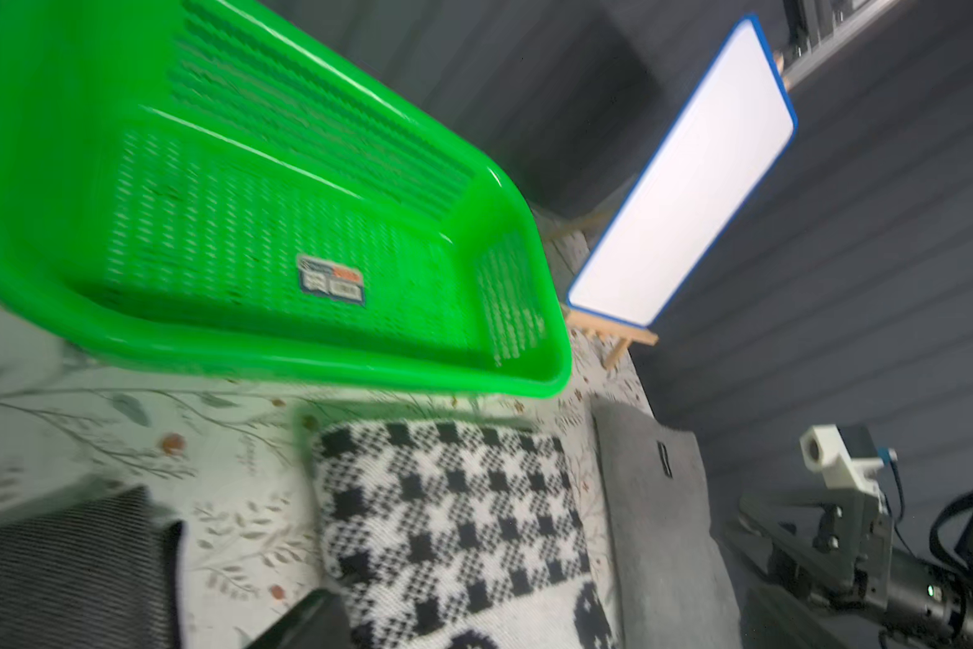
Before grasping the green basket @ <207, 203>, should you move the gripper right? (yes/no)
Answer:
no
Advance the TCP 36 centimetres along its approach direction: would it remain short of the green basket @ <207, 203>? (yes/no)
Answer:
no
